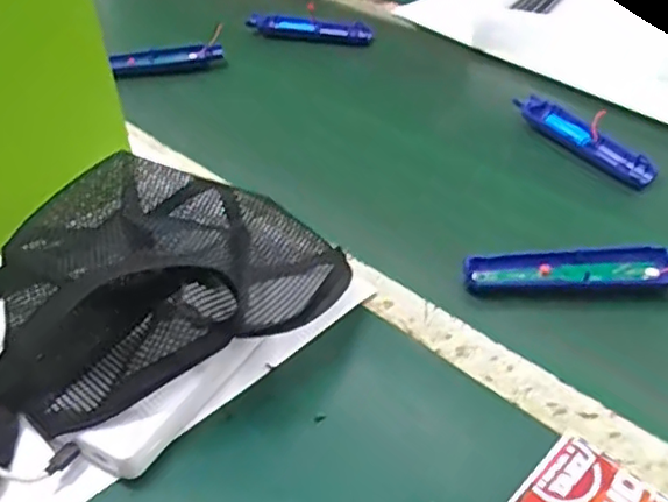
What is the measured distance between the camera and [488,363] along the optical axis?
47.5 cm

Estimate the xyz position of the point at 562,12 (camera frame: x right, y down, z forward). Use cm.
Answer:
(29.7, -30.9, 91.1)

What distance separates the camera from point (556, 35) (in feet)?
2.69

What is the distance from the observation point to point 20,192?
586 mm

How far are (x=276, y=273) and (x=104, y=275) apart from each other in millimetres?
142

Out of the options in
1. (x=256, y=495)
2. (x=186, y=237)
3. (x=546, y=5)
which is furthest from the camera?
(x=546, y=5)

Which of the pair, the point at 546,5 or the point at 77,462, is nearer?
the point at 77,462

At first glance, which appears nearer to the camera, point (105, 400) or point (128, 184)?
point (105, 400)

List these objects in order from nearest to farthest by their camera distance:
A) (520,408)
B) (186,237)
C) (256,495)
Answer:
1. (256,495)
2. (520,408)
3. (186,237)

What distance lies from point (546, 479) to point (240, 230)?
0.28m

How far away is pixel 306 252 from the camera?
54.2cm

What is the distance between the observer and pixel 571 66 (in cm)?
74.2

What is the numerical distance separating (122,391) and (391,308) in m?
0.20

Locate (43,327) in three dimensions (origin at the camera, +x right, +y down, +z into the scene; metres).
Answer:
(-0.177, 0.047, 0.431)

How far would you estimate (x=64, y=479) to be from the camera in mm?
411

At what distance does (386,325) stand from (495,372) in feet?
0.27

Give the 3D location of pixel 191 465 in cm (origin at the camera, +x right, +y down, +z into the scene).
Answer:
(-8.6, 12.9, 42.6)

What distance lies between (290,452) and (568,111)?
1.571 ft

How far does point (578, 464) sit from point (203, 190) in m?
0.34

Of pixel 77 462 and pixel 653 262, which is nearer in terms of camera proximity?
pixel 77 462

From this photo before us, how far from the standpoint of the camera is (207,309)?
0.41 meters

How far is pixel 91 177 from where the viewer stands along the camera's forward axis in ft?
1.72

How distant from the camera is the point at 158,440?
0.42 m
